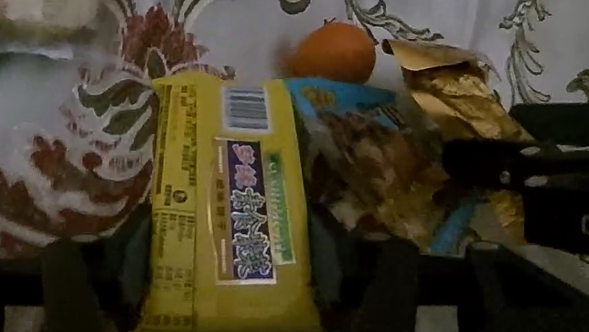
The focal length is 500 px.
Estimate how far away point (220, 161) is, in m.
0.159
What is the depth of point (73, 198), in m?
0.169
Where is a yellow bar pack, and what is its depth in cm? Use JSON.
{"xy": [228, 265], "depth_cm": 13.5}
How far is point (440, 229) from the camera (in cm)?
18.4
